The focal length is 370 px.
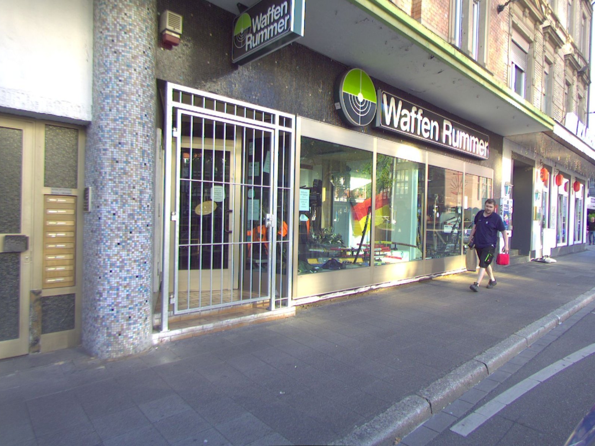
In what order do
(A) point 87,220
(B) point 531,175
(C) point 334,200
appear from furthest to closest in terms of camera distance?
(B) point 531,175, (C) point 334,200, (A) point 87,220

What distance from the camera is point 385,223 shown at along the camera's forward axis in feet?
26.3

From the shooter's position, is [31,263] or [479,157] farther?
[479,157]

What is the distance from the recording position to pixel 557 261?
38.8 ft

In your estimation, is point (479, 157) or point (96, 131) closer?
point (96, 131)

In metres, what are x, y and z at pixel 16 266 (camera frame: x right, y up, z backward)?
(-2.63, -0.39, -3.58)

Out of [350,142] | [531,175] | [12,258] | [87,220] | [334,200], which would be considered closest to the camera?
[12,258]

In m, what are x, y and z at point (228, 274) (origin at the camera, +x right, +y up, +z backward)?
(-1.04, -0.74, -5.63)

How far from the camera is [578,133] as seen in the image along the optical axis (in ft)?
39.7

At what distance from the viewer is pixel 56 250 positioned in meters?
3.80

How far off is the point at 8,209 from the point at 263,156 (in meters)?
2.64

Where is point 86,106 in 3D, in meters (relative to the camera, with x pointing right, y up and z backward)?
(-2.08, 1.10, -3.72)

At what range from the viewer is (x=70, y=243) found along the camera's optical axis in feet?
12.7

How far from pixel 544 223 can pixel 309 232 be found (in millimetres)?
10444

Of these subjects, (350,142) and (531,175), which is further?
(531,175)

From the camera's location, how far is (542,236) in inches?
511

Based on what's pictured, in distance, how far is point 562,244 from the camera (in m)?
14.8

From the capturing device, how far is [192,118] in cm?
408

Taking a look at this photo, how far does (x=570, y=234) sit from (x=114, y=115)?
1833 cm

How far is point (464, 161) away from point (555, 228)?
8.63 meters

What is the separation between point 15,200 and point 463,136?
7950 mm

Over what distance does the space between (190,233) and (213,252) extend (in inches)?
216

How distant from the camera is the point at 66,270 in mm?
3857
